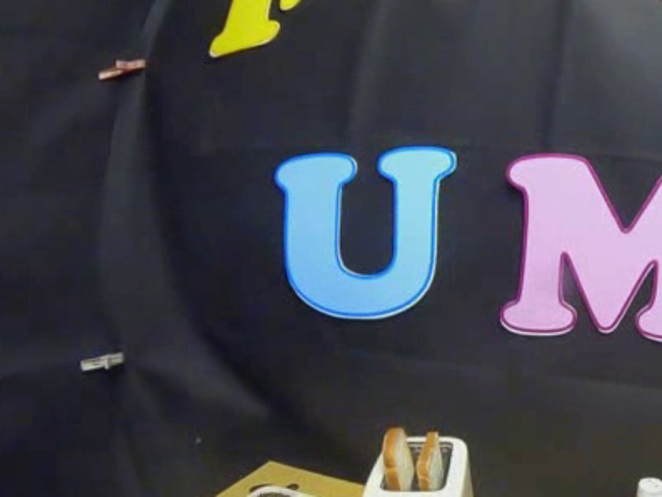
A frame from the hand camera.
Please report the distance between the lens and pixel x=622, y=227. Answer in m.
About 0.693 metres
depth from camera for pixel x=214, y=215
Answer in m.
About 1.123 metres
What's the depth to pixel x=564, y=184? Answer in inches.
About 29.1 inches
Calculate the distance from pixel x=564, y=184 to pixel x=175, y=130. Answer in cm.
About 87.3 centimetres
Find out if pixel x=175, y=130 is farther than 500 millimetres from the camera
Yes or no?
Yes
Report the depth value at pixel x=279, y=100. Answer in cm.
About 103.4 centimetres
